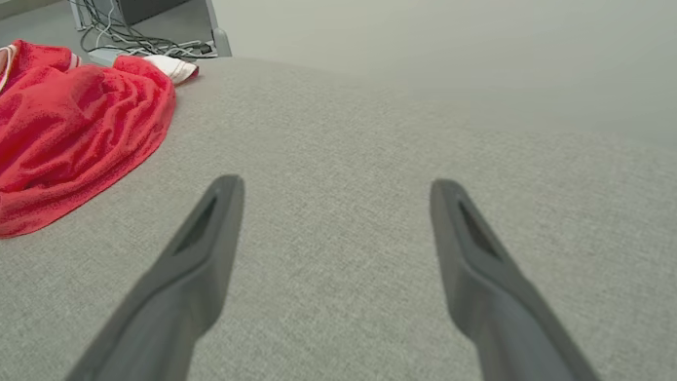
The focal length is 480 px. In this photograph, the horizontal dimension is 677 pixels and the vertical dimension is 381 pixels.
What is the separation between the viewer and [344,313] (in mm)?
239

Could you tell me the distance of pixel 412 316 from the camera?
23.2 cm

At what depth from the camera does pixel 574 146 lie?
0.348 metres

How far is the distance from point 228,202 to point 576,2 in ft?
2.021

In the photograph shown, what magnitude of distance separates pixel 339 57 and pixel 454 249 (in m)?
0.850

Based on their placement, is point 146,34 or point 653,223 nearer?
point 653,223

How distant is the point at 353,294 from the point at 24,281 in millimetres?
205

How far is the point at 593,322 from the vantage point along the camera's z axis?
0.218 meters

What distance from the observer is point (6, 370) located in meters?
0.244

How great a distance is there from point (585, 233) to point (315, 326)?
0.157 m

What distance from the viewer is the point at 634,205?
0.282 m

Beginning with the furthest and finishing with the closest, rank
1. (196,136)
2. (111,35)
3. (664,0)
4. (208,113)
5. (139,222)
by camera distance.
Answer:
(111,35) > (664,0) > (208,113) > (196,136) > (139,222)

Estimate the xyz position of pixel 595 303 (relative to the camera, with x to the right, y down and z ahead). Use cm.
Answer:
(12.2, 5.3, 22.6)

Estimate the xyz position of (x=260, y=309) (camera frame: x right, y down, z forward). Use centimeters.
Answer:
(-4.0, 6.0, 24.8)

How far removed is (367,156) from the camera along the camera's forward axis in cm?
35.3

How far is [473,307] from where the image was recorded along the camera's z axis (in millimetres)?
82

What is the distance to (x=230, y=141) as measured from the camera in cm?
39.8

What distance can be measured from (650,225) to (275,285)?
212 mm

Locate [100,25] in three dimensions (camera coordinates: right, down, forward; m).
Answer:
(-0.896, -0.622, 1.760)

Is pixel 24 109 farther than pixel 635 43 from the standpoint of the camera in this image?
No

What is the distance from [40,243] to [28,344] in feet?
0.286

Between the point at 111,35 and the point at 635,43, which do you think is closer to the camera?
the point at 635,43

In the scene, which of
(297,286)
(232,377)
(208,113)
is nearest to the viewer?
(232,377)
